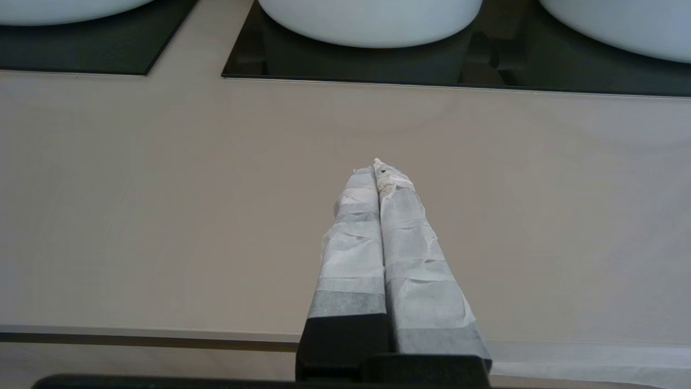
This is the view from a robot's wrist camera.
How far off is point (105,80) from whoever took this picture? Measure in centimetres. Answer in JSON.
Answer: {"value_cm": 37.7}
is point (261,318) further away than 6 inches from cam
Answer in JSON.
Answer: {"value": true}
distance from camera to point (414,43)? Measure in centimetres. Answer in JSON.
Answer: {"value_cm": 40.6}
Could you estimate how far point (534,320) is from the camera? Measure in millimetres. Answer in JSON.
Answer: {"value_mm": 226}
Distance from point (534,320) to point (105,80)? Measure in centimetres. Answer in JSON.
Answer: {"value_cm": 45.7}
